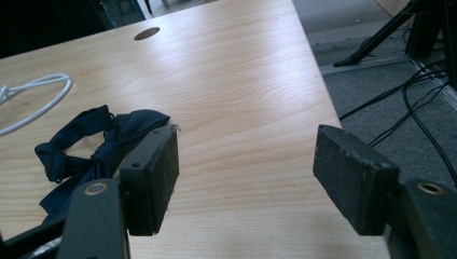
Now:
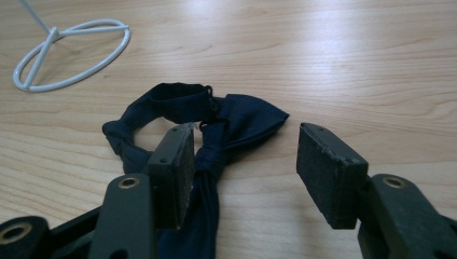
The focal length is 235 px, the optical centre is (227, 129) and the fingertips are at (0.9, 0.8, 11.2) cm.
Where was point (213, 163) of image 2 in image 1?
[106, 154]
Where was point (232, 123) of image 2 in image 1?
[123, 127]
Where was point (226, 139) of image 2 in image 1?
[119, 138]
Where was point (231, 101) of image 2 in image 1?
[130, 115]
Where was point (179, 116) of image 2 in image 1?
[89, 130]
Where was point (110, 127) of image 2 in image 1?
[42, 149]
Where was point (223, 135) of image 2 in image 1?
[115, 135]
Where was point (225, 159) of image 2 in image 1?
[119, 151]
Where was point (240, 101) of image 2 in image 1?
[136, 113]
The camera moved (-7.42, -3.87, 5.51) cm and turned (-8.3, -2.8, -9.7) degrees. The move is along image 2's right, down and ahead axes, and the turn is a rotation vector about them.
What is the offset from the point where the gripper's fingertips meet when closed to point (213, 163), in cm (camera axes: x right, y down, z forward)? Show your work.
Same point in image 1: (106, 154)
Lens distortion: small
Corrected for the turn = (106, 154) rotated by (8.3, 2.8, 9.7) degrees = (120, 101)
Shift in x = 120 - 213 = -93 px
Pixels from centre = 120 - 227 = -107 px
Depth = (focal length * move right - pixels from centre * move ahead) / shift = (235 * (-7.42) - (-107) * 5.51) / (-93) = (-1743.7 - (-589.57)) / (-93) = -1154.13 / (-93) = 12.4 cm
Right of the camera = (x - centre x) * depth / focal length = (213 - 227) * 12.4 / 235 = -0.7 cm
Down from the camera = (y - centre y) * depth / focal length = (163 - 129) * 12.4 / 235 = 1.8 cm
Offset = (right, down, depth) - fingertips = (-0.7, 1.8, 12.4) - (0.9, 0.8, 11.2) = (-1.6, 1.0, 1.2) cm
Would closing now pinch that exact spot? maybe
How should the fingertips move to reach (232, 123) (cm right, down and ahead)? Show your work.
Same point in image 1: (123, 127)
Lens distortion: small
Corrected for the turn = (123, 127) rotated by (8.3, 2.8, 9.7) degrees = (139, 77)
Shift in x = 139 - 232 = -93 px
Pixels from centre = 139 - 227 = -88 px
Depth = (focal length * move right - pixels from centre * move ahead) / shift = (235 * (-7.42) - (-88) * 5.51) / (-93) = (-1743.7 - (-484.88)) / (-93) = -1258.82 / (-93) = 13.5 cm
Right of the camera = (x - centre x) * depth / focal length = (232 - 227) * 13.5 / 235 = 0.3 cm
Down from the camera = (y - centre y) * depth / focal length = (123 - 129) * 13.5 / 235 = -0.3 cm
Offset = (right, down, depth) - fingertips = (0.3, -0.3, 13.5) - (0.9, 0.8, 11.2) = (-0.6, -1.1, 2.3) cm
Would closing now pinch that exact spot? no
